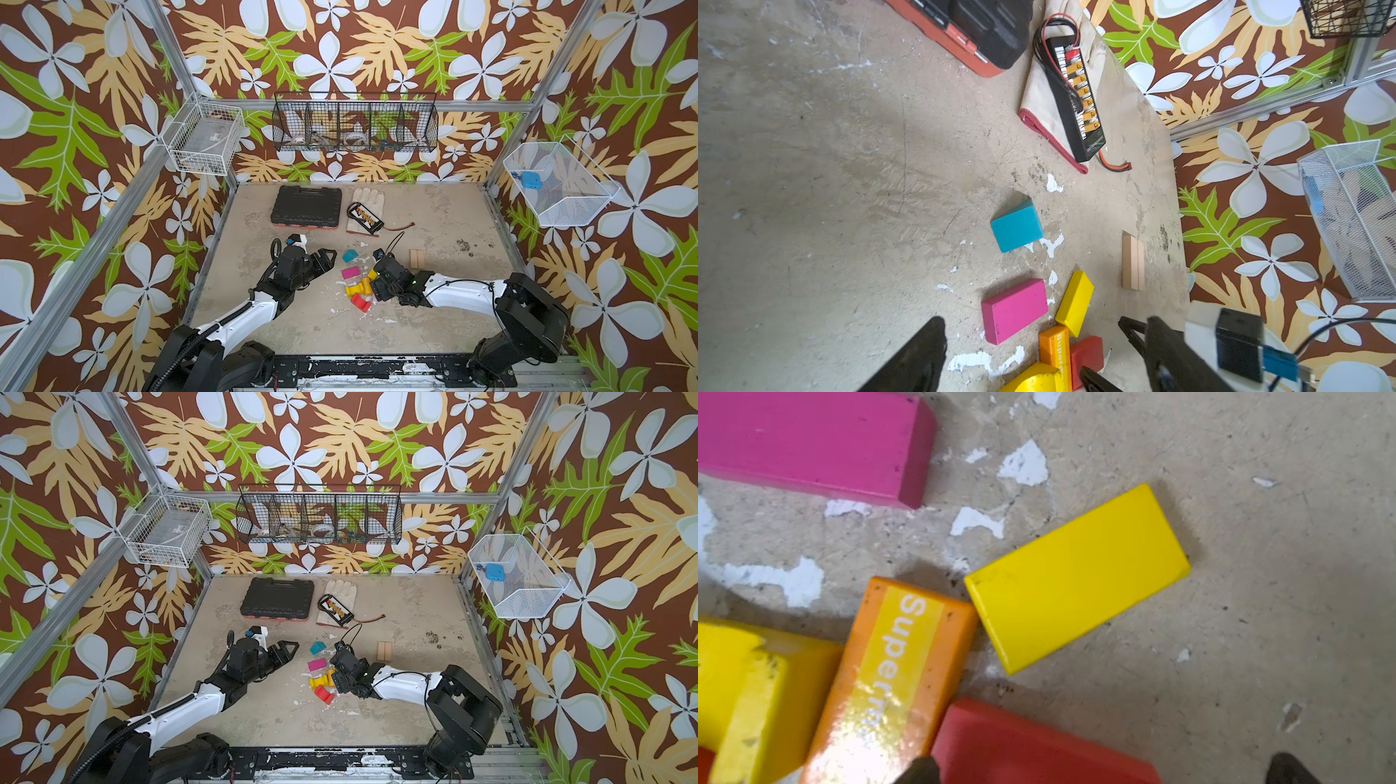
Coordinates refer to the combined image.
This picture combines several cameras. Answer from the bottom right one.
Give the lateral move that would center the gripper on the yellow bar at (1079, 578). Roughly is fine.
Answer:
5 mm left
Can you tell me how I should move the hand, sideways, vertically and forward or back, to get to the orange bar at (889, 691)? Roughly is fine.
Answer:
54 mm left; 9 mm up; 18 mm forward
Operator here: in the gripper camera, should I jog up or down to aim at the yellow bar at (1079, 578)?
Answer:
Up
